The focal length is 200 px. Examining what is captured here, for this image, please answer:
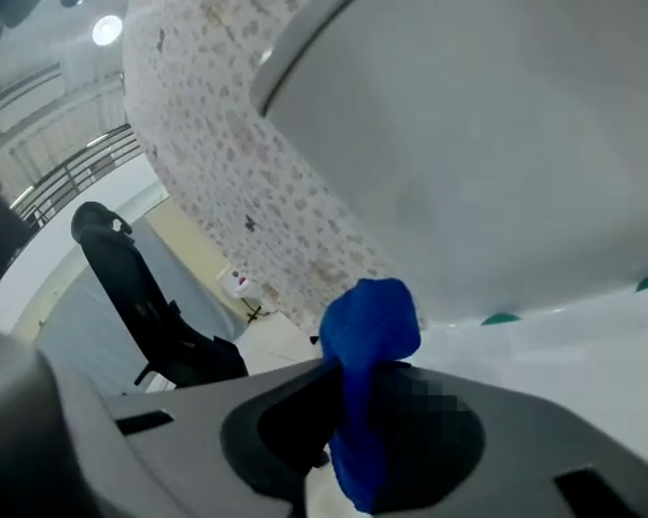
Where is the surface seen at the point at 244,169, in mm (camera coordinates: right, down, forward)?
(-242, -263, 560)

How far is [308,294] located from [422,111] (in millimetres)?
852

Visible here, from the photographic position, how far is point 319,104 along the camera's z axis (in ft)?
0.397

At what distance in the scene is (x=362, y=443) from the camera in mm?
87

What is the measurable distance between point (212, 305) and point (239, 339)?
495mm

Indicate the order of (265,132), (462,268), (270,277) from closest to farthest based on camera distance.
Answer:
(462,268) < (265,132) < (270,277)

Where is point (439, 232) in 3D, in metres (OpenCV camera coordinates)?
(0.091, -0.022, 0.142)

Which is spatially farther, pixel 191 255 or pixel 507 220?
pixel 191 255

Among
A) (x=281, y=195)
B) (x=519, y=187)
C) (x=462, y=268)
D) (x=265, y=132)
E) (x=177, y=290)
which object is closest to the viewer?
(x=519, y=187)

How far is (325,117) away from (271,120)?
0.054 m

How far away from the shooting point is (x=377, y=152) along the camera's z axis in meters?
0.126

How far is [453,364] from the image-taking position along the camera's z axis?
13.4cm

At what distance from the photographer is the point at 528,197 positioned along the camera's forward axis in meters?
0.086

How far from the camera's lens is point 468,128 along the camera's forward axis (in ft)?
0.281

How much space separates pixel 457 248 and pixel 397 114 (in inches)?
4.42

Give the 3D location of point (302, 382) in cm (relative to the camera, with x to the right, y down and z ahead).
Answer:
(-1.0, 5.1, 7.6)

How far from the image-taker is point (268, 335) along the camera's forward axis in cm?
167.1

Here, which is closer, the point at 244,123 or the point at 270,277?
the point at 244,123

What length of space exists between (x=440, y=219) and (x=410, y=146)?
59mm

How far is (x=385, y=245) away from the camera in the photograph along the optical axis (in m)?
0.181

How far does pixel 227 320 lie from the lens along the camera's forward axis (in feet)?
7.198

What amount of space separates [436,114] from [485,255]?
113mm

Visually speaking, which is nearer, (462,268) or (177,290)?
(462,268)
